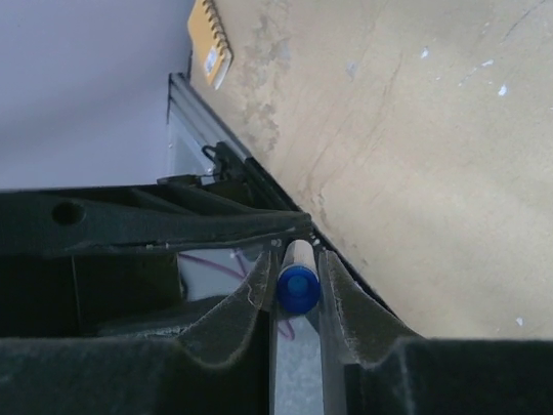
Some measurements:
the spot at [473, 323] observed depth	35 centimetres
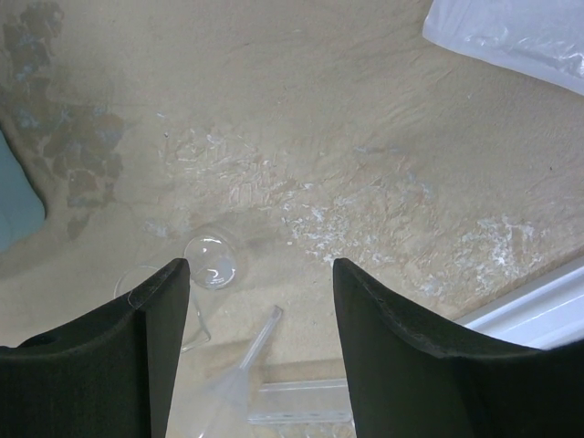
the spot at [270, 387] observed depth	30 centimetres
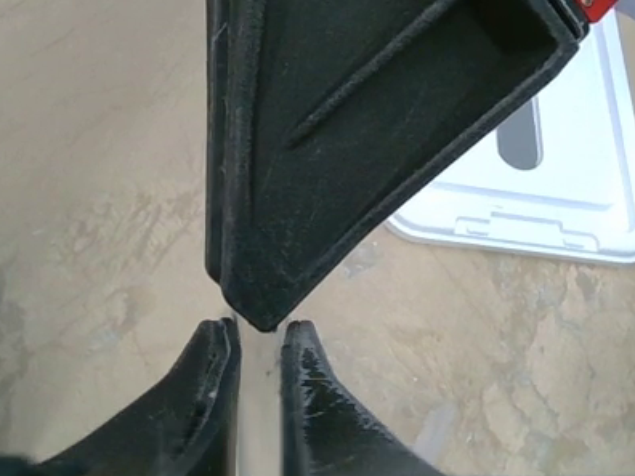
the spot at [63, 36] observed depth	50 centimetres
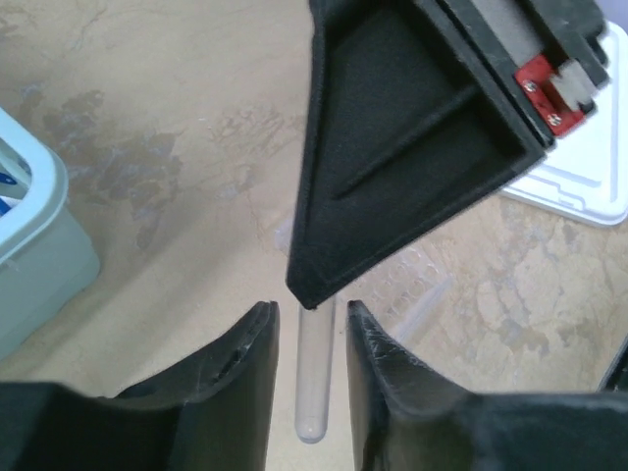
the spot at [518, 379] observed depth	35 centimetres
